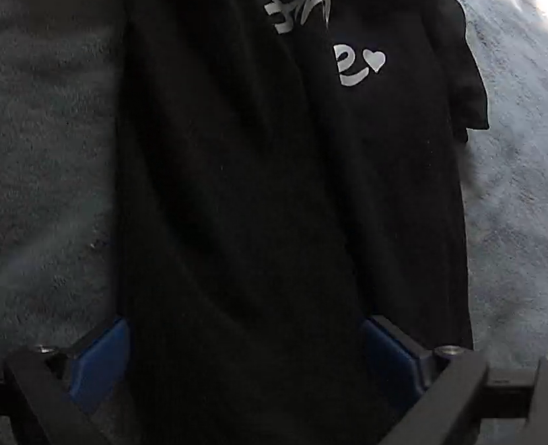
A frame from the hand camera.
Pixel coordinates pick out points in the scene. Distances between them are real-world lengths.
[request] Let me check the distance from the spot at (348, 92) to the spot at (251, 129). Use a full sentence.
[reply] Going straight from the spot at (348, 92) to the spot at (251, 129) covers 8.5 cm.
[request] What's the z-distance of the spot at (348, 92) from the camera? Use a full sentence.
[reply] From the viewpoint of this photo, the spot at (348, 92) is 29.9 cm away.
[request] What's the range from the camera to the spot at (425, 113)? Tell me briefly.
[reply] The depth of the spot at (425, 113) is 31.2 cm.
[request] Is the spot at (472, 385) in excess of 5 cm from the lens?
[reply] Yes.
